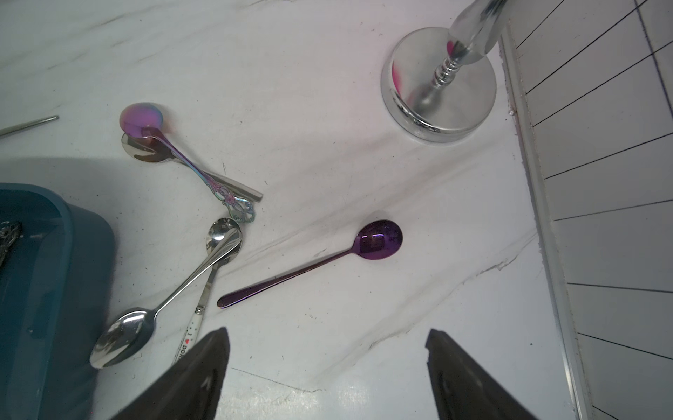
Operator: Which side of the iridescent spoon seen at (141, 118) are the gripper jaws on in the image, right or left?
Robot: right
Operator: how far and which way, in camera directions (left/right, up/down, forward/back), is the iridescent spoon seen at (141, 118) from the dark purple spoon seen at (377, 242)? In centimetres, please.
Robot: left 26.7, up 13.1, forward 1.9
